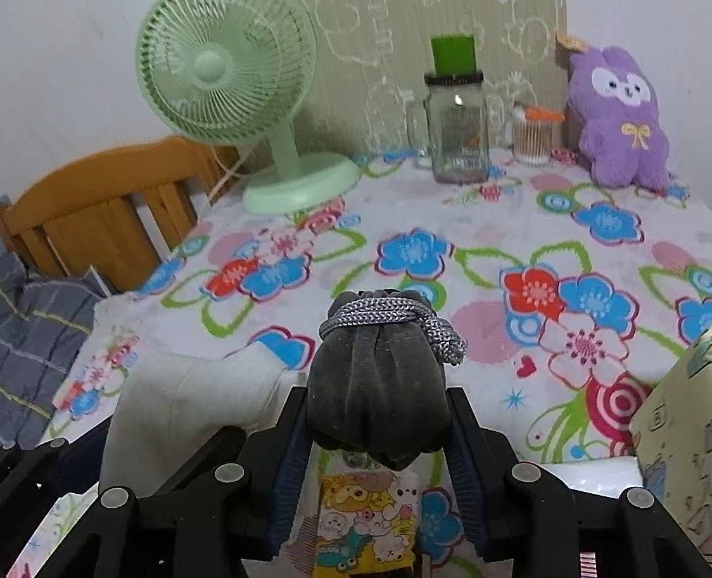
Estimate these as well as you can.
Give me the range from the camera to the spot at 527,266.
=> approximately 32.3 cm
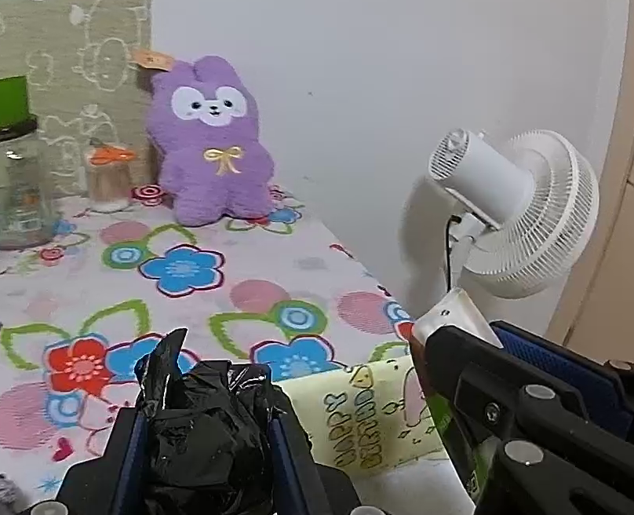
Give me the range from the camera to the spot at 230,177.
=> approximately 53.4 cm
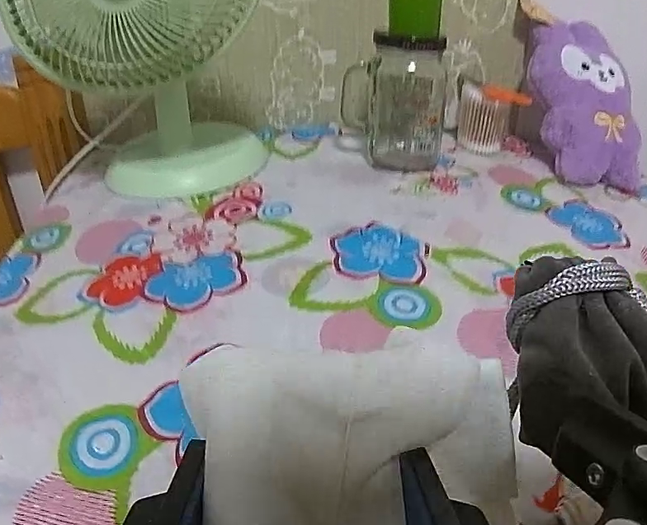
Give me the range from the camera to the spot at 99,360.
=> approximately 28.4 cm
